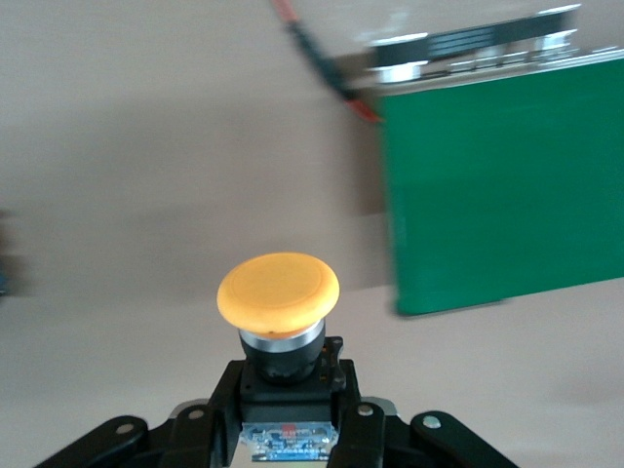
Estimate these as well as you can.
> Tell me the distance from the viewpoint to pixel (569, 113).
208 mm
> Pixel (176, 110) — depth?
253 mm
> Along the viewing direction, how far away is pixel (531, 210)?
233 mm
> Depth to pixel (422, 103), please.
200 mm
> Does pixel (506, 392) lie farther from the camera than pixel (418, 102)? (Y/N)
Y
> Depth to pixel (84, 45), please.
231 mm
